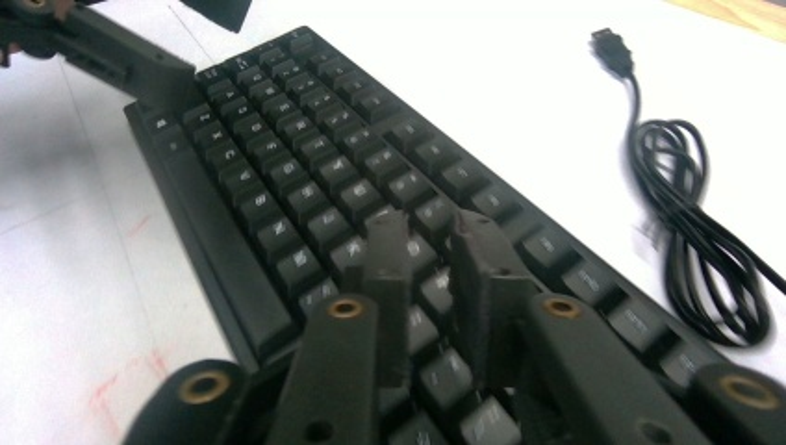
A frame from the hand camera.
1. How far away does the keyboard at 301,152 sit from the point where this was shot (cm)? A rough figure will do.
19 centimetres
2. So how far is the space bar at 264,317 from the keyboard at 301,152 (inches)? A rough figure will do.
3 inches
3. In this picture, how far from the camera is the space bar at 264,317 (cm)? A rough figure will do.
14 centimetres
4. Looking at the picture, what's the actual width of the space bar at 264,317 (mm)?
16 millimetres
